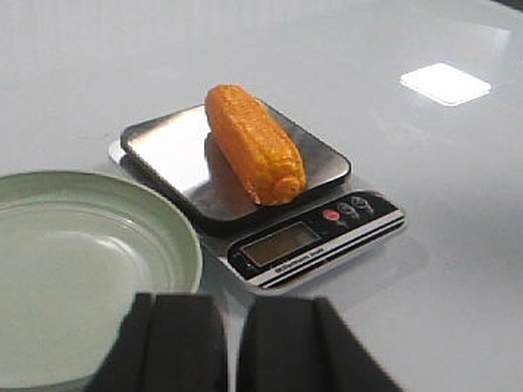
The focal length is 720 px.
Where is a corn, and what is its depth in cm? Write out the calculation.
Location: (263, 156)
Edges: (226, 159), (281, 126)
Apparent span = sqrt((281 - 226)^2 + (159 - 126)^2) = 64 px
True span ≈ 4.6 cm
Distance = focal length * true span / apparent span = 720 * 4.6 / 64 = 51.7 cm
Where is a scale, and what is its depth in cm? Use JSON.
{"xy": [272, 247], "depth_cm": 47.8}
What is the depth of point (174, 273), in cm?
46.2
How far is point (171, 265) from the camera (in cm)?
47.0
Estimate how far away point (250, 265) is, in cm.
46.3
